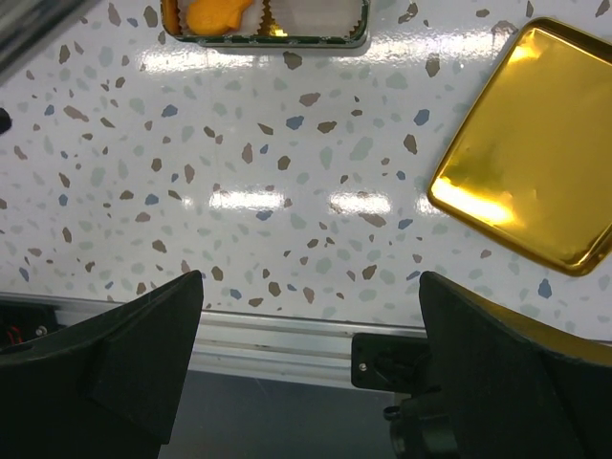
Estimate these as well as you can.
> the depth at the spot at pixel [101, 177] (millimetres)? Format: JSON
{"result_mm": 432}
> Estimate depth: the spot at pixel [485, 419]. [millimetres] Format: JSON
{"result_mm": 93}
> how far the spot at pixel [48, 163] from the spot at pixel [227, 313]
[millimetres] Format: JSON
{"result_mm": 276}
